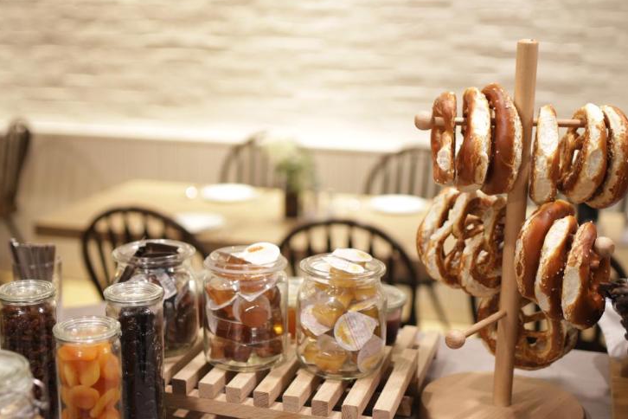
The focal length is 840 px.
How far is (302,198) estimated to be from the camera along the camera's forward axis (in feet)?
10.7

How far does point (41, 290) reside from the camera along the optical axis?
114 centimetres

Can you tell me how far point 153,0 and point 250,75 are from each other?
0.68 metres

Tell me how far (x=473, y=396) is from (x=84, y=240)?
1.72 m

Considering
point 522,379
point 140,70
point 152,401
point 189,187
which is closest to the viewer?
point 152,401

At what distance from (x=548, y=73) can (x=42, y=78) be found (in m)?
2.84

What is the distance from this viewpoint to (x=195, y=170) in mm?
4618

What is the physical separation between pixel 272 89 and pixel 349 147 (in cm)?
54

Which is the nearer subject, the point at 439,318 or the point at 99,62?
the point at 439,318

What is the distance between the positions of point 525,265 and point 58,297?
0.79 metres

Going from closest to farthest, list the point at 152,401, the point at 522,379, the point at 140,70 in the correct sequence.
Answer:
the point at 152,401, the point at 522,379, the point at 140,70

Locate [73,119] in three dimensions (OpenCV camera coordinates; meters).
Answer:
(-1.41, -0.52, 4.88)

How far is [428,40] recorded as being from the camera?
424 cm

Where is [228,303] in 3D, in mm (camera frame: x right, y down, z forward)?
(-132, 145, 1294)

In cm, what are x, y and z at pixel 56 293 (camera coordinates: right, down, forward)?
(-42, 14, 135)

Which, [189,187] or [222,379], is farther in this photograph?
[189,187]

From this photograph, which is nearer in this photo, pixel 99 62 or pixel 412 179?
pixel 412 179

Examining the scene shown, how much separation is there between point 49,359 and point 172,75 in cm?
368

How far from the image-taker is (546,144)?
1206mm

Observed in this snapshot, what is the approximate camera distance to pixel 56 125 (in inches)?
191

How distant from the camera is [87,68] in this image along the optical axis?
478 cm

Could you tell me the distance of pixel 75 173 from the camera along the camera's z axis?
191 inches

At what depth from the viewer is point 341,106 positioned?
444 cm
